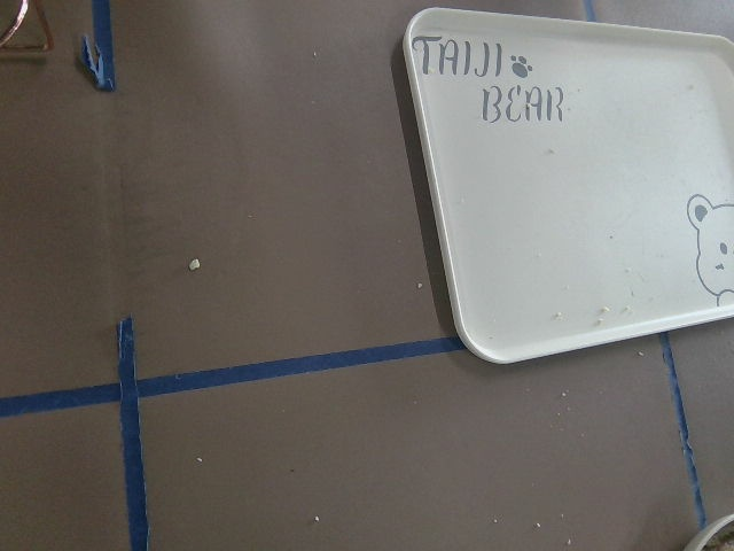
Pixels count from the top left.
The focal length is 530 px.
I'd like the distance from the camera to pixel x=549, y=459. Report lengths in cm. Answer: 37.7 centimeters.
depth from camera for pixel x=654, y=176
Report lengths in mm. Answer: 464 millimeters.
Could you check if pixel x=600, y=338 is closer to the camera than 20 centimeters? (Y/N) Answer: N.
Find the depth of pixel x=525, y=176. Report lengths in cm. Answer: 41.4 centimeters.
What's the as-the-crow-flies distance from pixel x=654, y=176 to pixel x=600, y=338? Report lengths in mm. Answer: 162 millimeters.
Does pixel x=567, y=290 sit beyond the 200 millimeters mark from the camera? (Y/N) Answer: Y.
